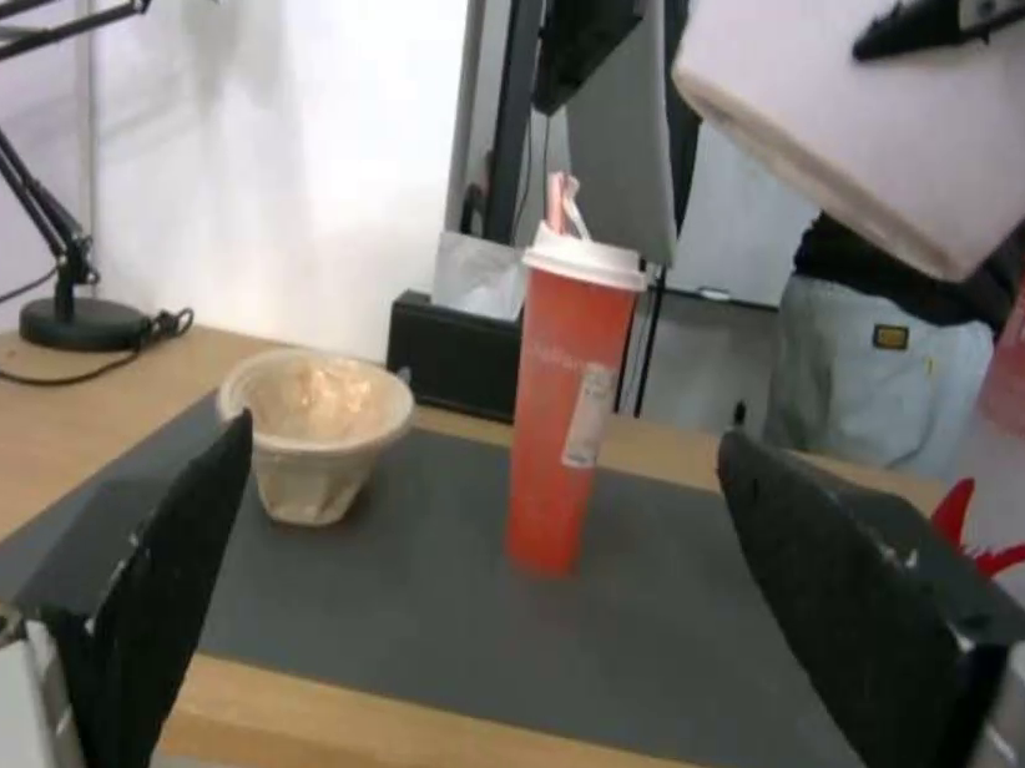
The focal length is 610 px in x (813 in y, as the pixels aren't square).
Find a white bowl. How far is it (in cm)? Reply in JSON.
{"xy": [327, 413], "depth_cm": 56.3}
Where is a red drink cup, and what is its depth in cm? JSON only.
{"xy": [585, 284], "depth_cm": 40.3}
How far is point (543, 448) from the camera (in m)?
0.439
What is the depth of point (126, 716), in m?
0.082
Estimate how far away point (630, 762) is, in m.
0.313
